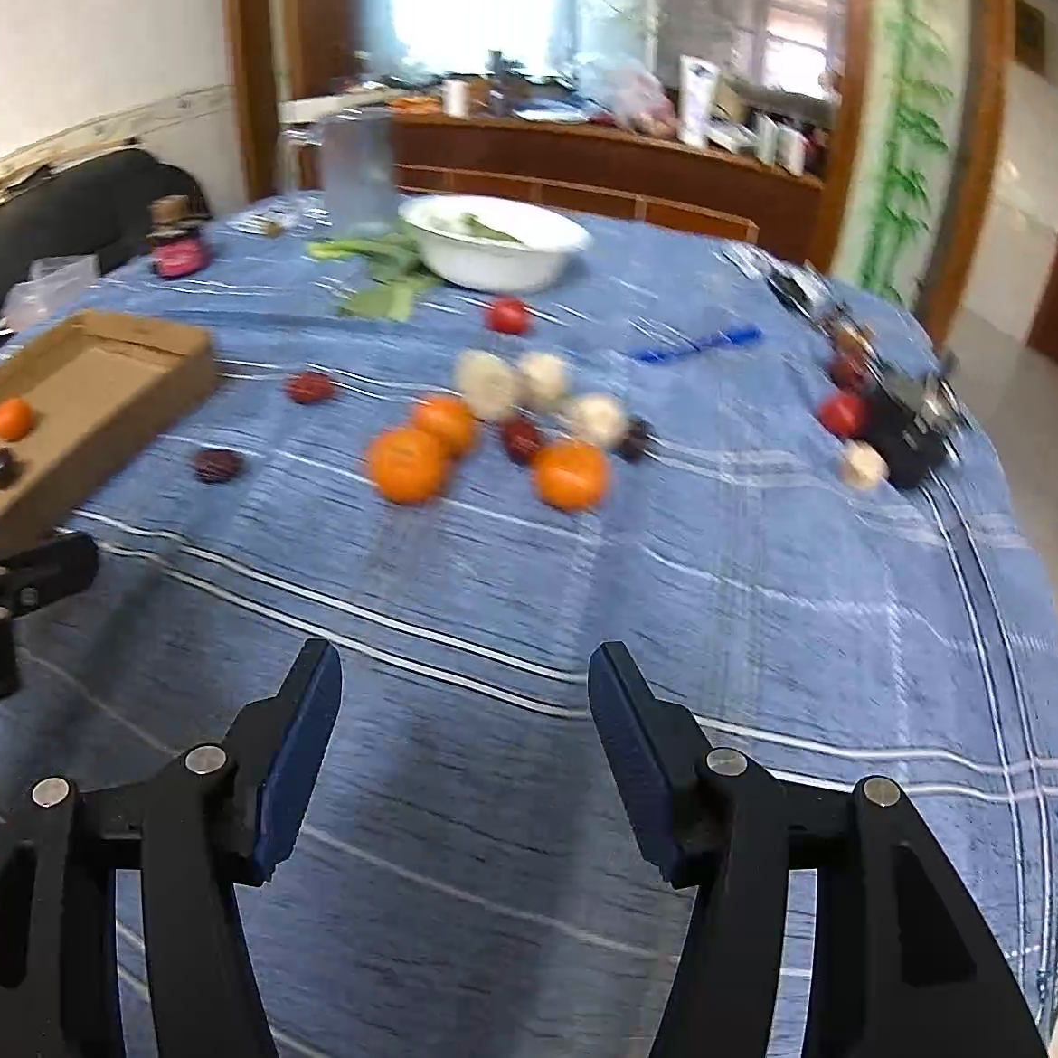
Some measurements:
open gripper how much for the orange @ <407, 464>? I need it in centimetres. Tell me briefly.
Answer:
The estimated width of the orange @ <407, 464> is 3.7 centimeters.
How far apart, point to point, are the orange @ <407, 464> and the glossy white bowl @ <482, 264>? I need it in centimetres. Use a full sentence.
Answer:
The segment joining the orange @ <407, 464> and the glossy white bowl @ <482, 264> has a length of 22.4 centimeters.
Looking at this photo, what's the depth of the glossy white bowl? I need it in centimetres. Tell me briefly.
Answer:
The glossy white bowl sits 39.3 centimeters from the camera.
